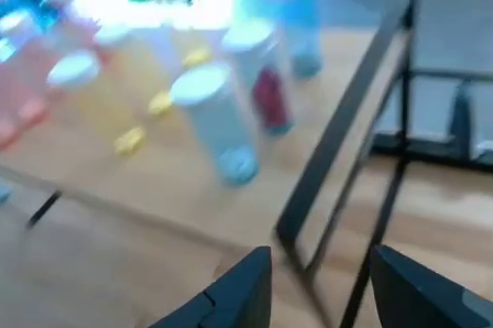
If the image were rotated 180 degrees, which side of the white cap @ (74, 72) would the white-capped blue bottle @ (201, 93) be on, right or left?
Left.

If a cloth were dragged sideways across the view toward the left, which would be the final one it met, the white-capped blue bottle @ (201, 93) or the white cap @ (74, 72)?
The white cap.

